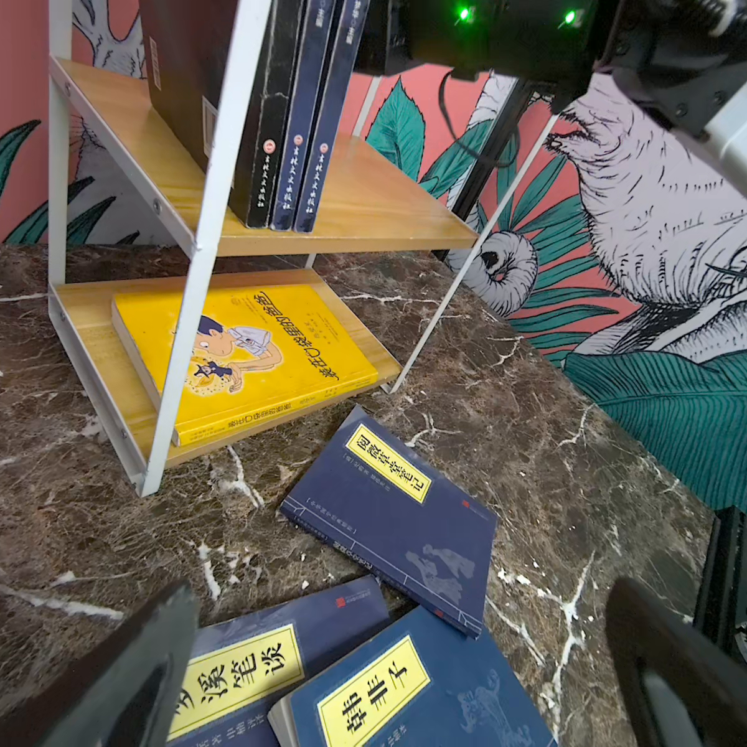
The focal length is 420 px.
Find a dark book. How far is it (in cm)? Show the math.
Position in the image: (370, 499)
Endpoints: (317, 458), (486, 588)
Span in the image = sqrt((486 - 317)^2 + (588 - 458)^2) = 213 px
Actual span ≈ 18.5 cm
Distance from the camera = focal length * actual span / span in the image = 420 * 18.5 / 213 = 36.5 cm
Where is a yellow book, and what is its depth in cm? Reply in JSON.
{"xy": [279, 359], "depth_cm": 40.5}
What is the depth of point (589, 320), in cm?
82.0
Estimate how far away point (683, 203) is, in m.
0.690
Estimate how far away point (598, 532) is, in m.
0.514
